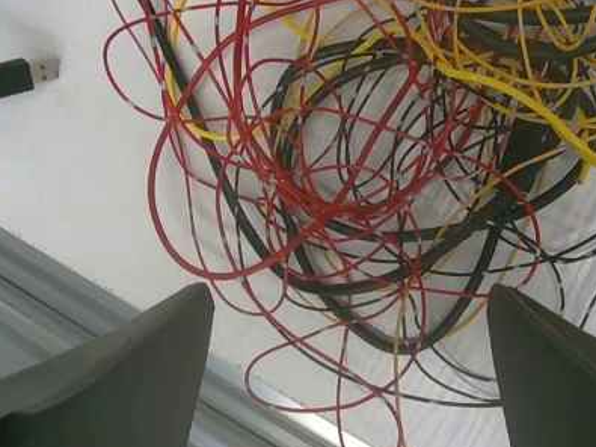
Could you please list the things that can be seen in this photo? There are tangled red, yellow and black wires and cables, a black USB plug, a pale surface, a grey metallic-looking edge and two dark gripper fingers.
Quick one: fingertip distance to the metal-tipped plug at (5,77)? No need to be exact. Approx. 25 cm
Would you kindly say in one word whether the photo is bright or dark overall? Bright
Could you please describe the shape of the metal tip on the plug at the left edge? It is a flat, rectangular tip.
